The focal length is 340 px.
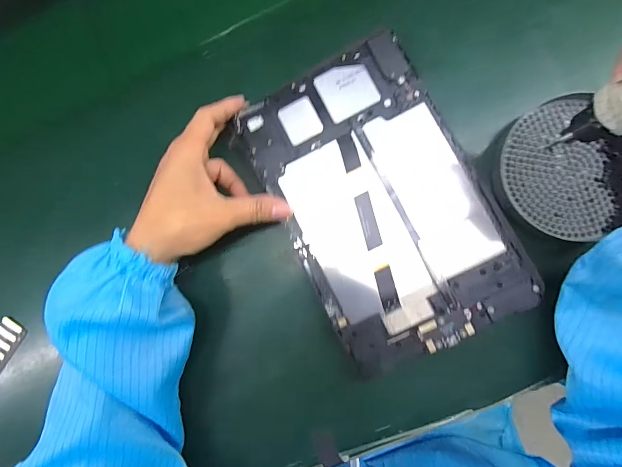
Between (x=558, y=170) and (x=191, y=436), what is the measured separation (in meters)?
0.38

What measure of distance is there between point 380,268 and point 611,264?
0.14 m

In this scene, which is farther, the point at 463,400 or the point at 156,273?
the point at 463,400

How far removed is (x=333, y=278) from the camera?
270 millimetres

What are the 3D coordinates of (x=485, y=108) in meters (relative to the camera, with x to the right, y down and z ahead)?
(0.146, -0.105, 0.305)

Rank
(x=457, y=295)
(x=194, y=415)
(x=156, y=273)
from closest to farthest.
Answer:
1. (x=156, y=273)
2. (x=457, y=295)
3. (x=194, y=415)

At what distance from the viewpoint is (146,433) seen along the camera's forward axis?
0.24 m

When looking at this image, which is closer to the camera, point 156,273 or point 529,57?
point 156,273

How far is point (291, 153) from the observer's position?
280 mm

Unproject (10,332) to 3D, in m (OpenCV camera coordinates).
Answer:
(-0.277, 0.091, 0.295)

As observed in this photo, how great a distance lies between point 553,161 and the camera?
0.952ft

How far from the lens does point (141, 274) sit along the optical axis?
22.2cm

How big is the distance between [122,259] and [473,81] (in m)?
0.31

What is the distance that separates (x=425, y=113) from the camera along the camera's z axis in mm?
280

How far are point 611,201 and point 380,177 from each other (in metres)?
0.18

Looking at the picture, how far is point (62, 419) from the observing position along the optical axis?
0.22 meters

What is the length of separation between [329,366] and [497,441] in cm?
26.2

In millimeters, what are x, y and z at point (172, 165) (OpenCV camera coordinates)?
(-99, -48, 240)

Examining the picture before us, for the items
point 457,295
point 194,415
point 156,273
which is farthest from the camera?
point 194,415

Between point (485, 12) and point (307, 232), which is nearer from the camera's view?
point (307, 232)

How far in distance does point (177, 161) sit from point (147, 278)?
8.5 cm

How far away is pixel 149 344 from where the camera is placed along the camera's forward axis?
0.24 m

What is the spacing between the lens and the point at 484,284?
26.5 cm
